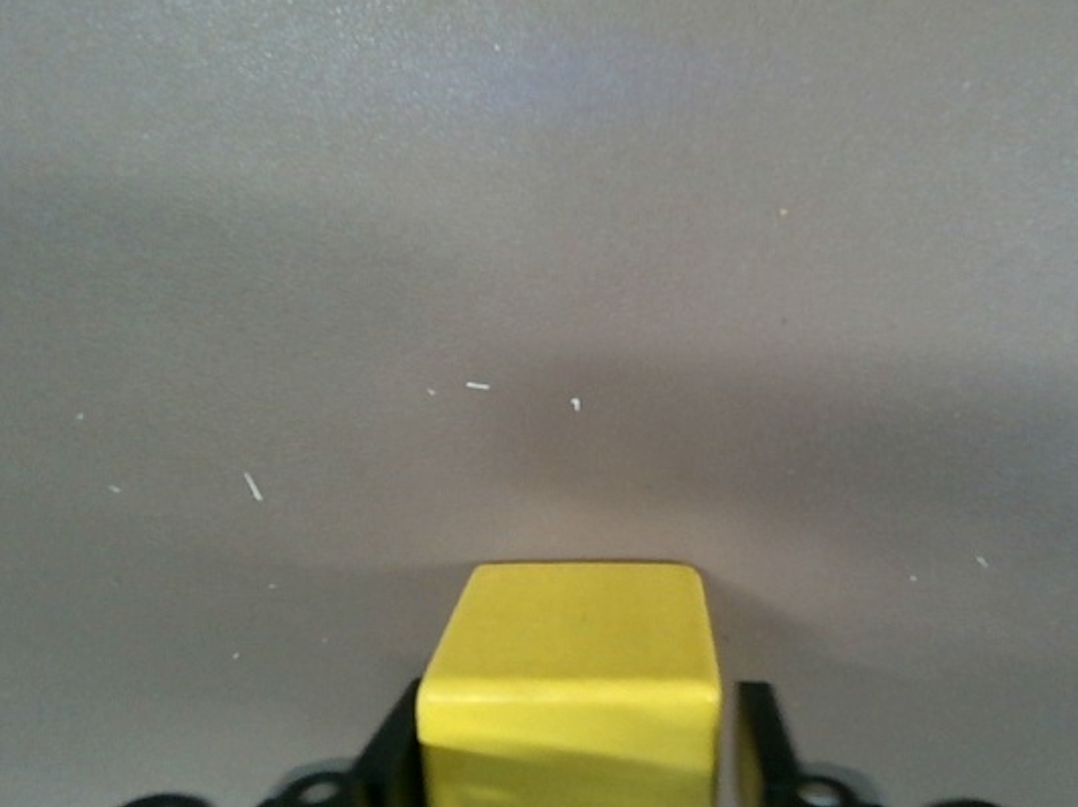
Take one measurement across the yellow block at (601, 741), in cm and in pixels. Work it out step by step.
Real size ~ 4.8 cm
Edges: (421, 741), (716, 741)
Size in the image = 716 - 421 = 295 px
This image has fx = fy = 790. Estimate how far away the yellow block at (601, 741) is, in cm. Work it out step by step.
Distance = focal length * real size / size in the image = 790 * 4.8 / 295 = 12.9 cm
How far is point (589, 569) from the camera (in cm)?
17.0
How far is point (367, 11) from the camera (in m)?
0.144
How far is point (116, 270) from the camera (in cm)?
15.7
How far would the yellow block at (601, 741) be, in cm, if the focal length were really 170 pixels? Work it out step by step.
Distance = focal length * real size / size in the image = 170 * 4.8 / 295 = 2.8 cm
